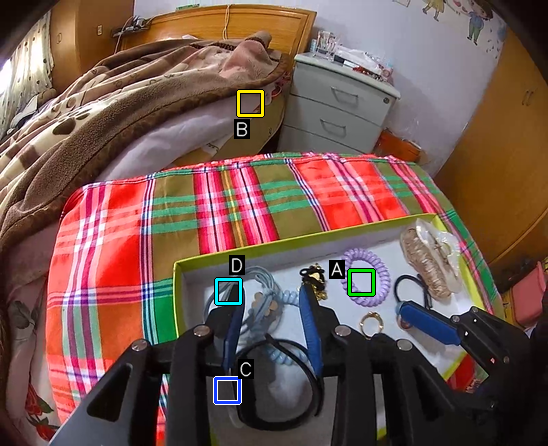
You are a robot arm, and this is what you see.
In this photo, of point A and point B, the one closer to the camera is point A.
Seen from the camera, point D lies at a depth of 0.145 m.
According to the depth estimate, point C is 0.107 m from the camera.
